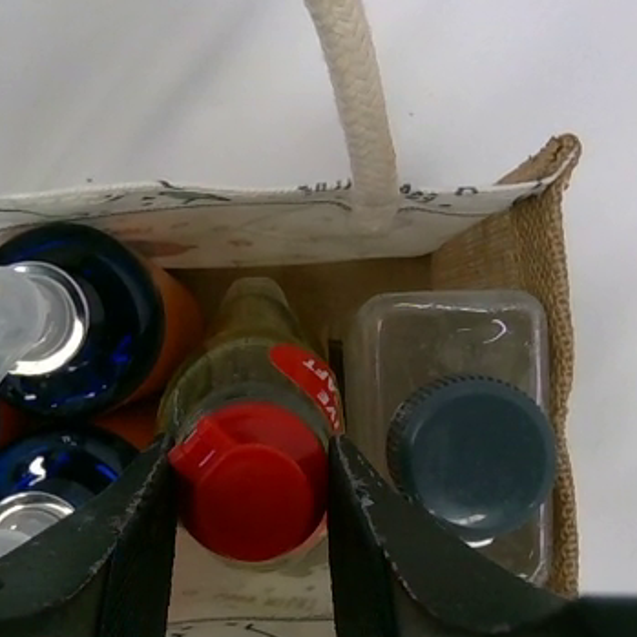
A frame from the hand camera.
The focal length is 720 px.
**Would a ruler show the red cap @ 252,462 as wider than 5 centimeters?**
no

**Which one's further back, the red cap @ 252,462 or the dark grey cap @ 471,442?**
the dark grey cap

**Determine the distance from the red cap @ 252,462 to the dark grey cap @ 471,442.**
2.1 inches

